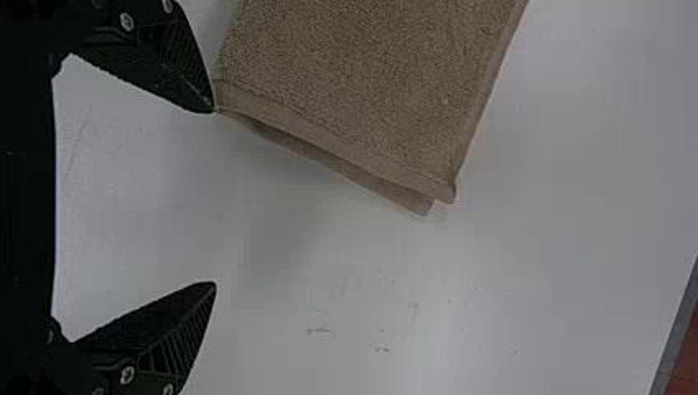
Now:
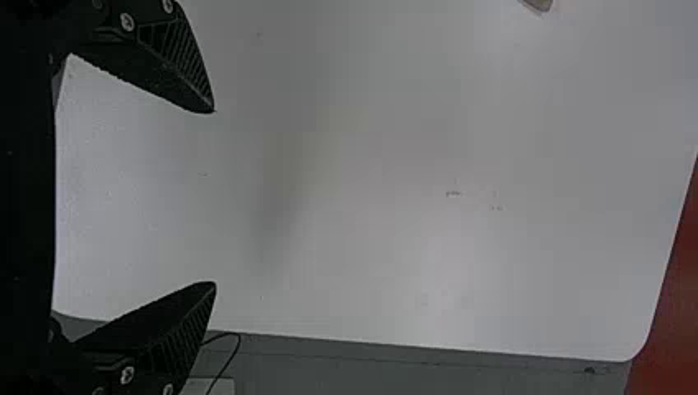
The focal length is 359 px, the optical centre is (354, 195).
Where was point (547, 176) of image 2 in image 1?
[463, 310]
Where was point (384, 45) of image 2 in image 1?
[228, 141]
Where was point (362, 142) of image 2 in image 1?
[187, 262]
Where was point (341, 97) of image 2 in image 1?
[159, 206]
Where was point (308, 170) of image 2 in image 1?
[104, 296]
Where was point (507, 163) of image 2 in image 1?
[404, 293]
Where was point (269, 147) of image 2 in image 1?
hidden
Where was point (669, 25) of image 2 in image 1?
[648, 126]
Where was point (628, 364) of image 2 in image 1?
out of view
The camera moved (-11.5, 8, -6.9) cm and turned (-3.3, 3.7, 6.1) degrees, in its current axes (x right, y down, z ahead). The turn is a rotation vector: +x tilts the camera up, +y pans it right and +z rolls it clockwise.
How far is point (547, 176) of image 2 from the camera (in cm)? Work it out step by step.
Same point in image 1: (463, 310)
Lens distortion: small
Without the rotation = (463, 310) rotated by (3.3, -3.7, -6.1) degrees = (447, 275)
Disparity in x = 447 − 547 = -100 px
Pixels from centre = 447 − 354 = 93 px
Depth = (focal length × move right − pixels from centre × move ahead) / disparity = (359 × (-11.5) − 93 × (-6.9)) / (-100) = (-4128.5 − (-641.7)) / (-100) = -3486.8 / (-100) = 34.9 cm
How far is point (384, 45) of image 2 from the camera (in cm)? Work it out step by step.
Same point in image 1: (228, 141)
Lens distortion: small
Without the rotation = (228, 141) rotated by (3.3, -3.7, -6.1) degrees = (194, 134)
Disparity in x = 194 − 384 = -190 px
Pixels from centre = 194 − 354 = -160 px
Depth = (focal length × move right − pixels from centre × move ahead) / disparity = (359 × (-11.5) − (-160) × (-6.9)) / (-190) = (-4128.5 − 1104) / (-190) = -5232.5 / (-190) = 27.5 cm
